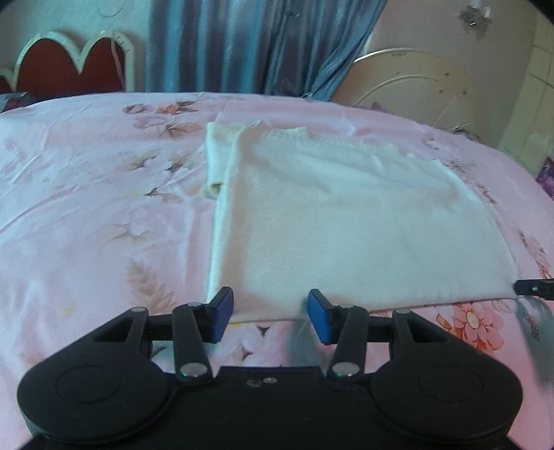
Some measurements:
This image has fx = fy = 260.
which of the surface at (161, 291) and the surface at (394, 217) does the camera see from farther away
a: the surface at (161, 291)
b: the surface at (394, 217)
b
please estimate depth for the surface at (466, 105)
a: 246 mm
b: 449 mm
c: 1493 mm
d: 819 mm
c
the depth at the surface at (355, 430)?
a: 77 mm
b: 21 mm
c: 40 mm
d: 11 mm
c
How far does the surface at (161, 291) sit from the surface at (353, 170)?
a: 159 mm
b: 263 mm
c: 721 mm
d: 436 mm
b
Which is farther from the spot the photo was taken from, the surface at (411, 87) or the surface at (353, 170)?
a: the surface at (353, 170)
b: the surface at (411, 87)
b
